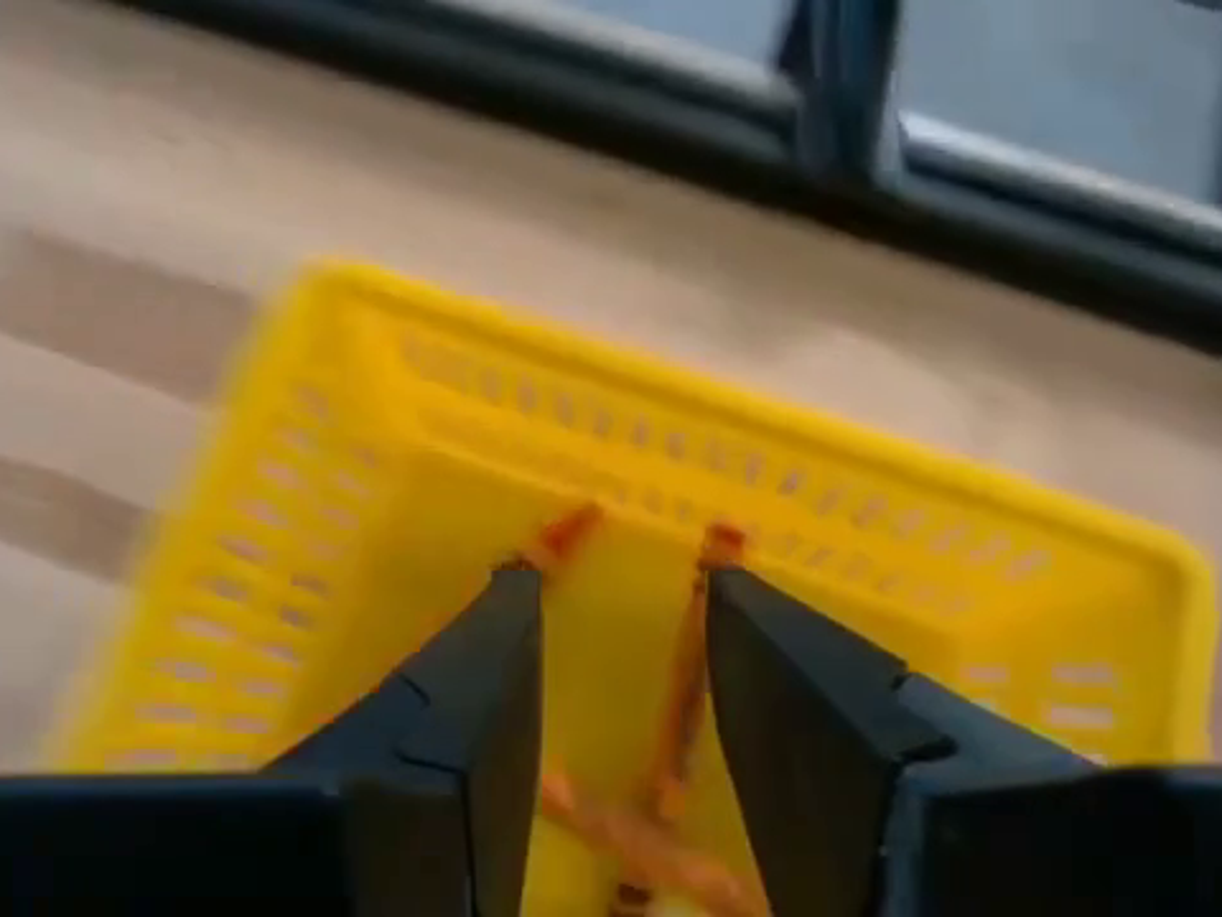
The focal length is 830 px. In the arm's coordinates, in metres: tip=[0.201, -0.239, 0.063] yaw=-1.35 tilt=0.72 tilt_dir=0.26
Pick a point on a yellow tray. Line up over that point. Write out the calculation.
Yellow tray: at (431, 419)
Spot straight below the gripper: (620, 660)
Offset right in the picture: about -0.038 m
Offset up in the picture: about 0.045 m
Picture right, in the arm's axes = (cos(yaw), sin(yaw)) = (cos(-1.35), sin(-1.35)) = (0.219, -0.976)
Picture up, in the arm's axes = (-sin(yaw), cos(yaw)) = (0.976, 0.219)
Move = offset right * picture right + offset up * picture up = -0.038 * (0.219, -0.976) + 0.045 * (0.976, 0.219) = (0.036, 0.047) m
New position = tip + move = (0.201, -0.239) + (0.036, 0.047) = (0.237, -0.192) m
Length of the move = sqrt(0.036^2 + 0.047^2) = 0.059 m
Lined up to begin with (within 0.02 m)? 0.059 >= 0.02, so no
